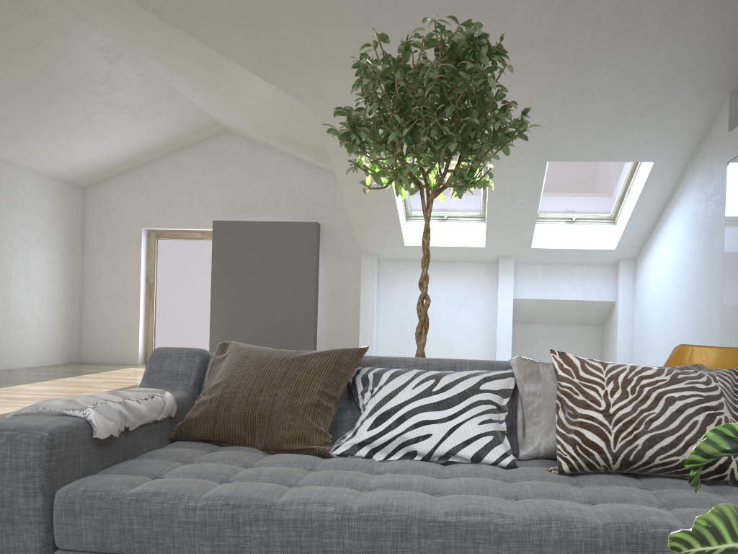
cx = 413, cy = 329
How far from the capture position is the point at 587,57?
5.19m

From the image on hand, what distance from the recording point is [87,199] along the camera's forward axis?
10.1m

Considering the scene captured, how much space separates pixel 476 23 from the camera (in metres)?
2.54

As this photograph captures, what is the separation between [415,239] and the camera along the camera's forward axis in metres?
8.38

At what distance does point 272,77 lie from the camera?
564 cm

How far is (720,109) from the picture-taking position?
18.5 feet

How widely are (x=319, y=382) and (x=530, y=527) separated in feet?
2.91

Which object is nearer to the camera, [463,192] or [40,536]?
[40,536]

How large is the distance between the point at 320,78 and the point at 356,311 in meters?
4.53

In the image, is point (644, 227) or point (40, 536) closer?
point (40, 536)

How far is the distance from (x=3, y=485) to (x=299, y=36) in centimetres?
462

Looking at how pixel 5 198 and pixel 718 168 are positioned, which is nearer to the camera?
pixel 718 168

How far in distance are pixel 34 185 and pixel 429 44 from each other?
8662 mm

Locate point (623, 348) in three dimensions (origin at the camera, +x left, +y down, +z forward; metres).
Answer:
(-2.74, 0.23, 8.35)

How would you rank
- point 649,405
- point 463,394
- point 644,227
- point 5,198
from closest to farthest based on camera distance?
point 649,405 → point 463,394 → point 644,227 → point 5,198

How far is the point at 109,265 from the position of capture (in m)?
10.1

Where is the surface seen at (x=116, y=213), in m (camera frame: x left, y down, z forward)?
(4.69, -1.83, 10.10)

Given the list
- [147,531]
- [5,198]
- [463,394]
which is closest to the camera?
[147,531]

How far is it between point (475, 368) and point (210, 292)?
817cm

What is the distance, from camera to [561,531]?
1.33 metres

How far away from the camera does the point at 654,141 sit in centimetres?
611

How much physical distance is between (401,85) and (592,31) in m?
3.27

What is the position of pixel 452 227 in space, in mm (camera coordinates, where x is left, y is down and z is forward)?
(-517, -1334, 8331)
